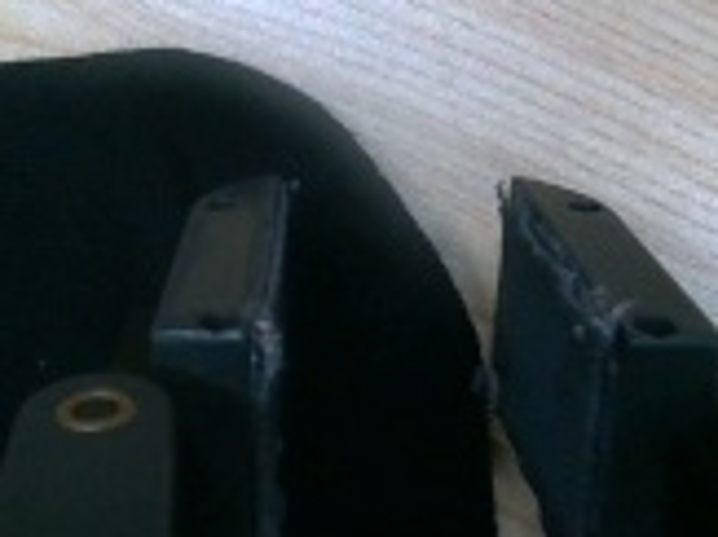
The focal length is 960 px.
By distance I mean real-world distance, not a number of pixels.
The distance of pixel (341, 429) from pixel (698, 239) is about 52 mm.
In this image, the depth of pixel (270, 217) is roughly 89 mm.
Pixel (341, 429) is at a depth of 92 mm.
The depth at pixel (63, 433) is 66 mm.
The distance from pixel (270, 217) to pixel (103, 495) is 35 mm.
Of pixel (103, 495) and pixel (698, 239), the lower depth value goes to pixel (103, 495).
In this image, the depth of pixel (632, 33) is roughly 120 mm.
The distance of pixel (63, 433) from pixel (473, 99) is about 71 mm.
